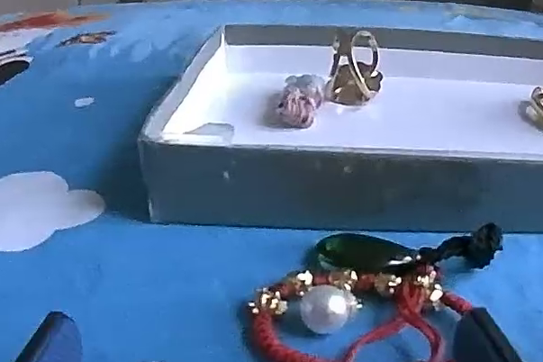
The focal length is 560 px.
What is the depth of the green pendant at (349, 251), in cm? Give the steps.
Actual size ≈ 3.2 cm
Endpoints: (315, 246), (410, 261)
Apparent size = √((410 − 315)² + (261 − 246)²) = 96 px
Distance = focal length × actual size ÷ apparent size = 560 × 3.2 ÷ 96 = 18.7 cm
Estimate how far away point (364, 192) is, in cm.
18.7
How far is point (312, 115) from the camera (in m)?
0.268
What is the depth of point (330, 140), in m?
0.259
